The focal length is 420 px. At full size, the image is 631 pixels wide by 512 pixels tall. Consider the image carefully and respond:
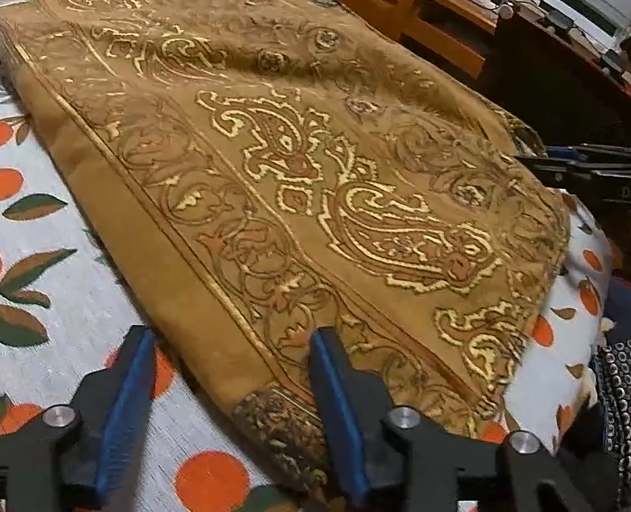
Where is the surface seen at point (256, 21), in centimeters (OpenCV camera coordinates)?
(-3.3, -15.3, 24.3)

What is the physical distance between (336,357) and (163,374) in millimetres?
53

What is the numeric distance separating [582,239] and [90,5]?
385 millimetres

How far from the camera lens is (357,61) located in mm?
246

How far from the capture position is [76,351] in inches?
4.32

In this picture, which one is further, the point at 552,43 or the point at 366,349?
the point at 552,43

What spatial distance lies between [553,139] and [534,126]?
0.049 metres

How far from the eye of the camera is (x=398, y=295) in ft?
0.486

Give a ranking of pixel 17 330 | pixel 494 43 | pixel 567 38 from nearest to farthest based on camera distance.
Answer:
pixel 17 330, pixel 494 43, pixel 567 38

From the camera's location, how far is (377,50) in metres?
0.252

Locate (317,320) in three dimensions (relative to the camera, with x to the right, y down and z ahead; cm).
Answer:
(0.1, 2.0, 13.0)

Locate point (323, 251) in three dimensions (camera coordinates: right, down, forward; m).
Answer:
(0.003, -0.002, 0.149)

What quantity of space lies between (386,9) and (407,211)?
1.229 m

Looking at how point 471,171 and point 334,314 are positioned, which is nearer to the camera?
point 334,314

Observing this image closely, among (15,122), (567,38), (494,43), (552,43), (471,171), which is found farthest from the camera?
(567,38)

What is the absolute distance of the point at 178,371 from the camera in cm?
11.9

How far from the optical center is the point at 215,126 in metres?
0.171

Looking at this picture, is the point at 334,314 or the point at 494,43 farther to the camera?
the point at 494,43

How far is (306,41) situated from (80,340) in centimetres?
21.8

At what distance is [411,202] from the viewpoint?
186mm

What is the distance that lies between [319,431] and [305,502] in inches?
0.95

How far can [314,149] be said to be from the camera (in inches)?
7.32

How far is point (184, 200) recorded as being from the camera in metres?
0.142
